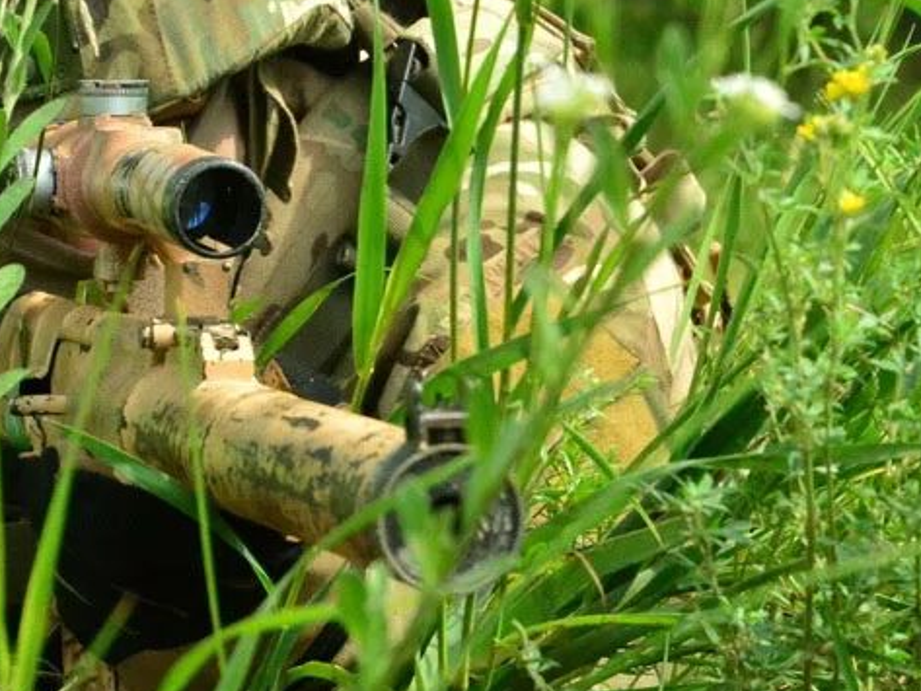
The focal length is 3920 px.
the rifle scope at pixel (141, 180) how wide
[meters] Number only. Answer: 0.07
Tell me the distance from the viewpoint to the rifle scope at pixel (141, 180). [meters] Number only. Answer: 1.72
